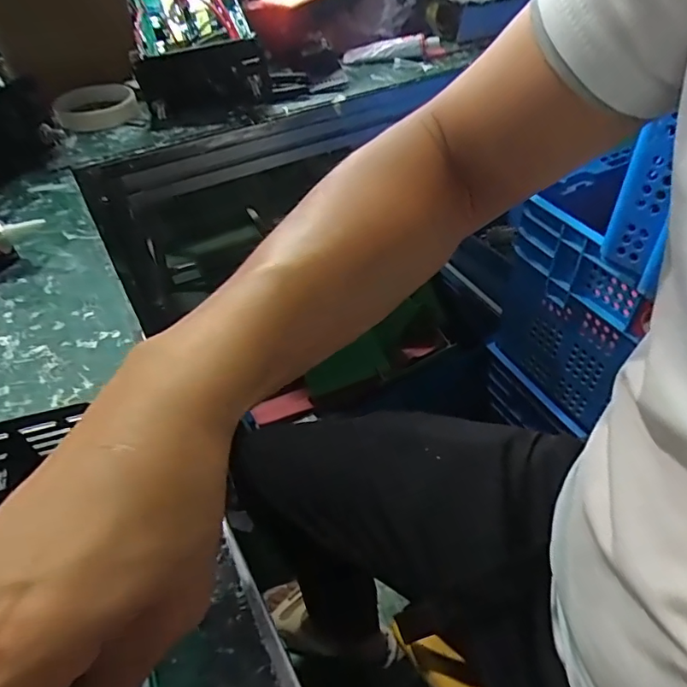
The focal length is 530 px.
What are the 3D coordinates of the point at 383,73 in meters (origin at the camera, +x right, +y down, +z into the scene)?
(0.049, -0.333, 0.655)

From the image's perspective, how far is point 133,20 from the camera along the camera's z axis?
0.605 m

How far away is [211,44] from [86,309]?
0.324m

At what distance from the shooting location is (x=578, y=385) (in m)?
0.779

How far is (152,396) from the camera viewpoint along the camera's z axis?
0.174 metres

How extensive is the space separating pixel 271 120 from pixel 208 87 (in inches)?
2.77

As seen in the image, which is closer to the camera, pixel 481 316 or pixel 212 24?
pixel 212 24

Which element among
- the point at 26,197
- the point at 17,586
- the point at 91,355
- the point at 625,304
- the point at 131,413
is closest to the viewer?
the point at 17,586

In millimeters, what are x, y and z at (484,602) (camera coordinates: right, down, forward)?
(108, 198, 405)

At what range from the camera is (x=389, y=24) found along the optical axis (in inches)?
26.64

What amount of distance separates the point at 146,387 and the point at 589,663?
11.78 inches

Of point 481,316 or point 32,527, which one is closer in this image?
point 32,527

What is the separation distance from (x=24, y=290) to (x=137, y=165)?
0.679 feet

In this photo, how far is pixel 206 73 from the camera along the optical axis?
53.8 cm

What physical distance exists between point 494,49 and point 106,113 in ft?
1.404

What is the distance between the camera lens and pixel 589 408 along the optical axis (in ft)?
2.547

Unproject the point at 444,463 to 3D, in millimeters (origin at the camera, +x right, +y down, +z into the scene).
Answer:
(91, 108, 477)

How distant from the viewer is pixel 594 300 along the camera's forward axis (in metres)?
0.687

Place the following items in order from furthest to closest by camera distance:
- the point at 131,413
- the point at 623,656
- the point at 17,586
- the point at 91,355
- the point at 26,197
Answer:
the point at 26,197 > the point at 91,355 > the point at 623,656 > the point at 131,413 > the point at 17,586

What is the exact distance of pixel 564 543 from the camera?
0.335 meters

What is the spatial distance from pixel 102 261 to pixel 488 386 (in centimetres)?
72.1

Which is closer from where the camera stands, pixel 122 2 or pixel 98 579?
pixel 98 579

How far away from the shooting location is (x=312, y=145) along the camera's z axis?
0.623m
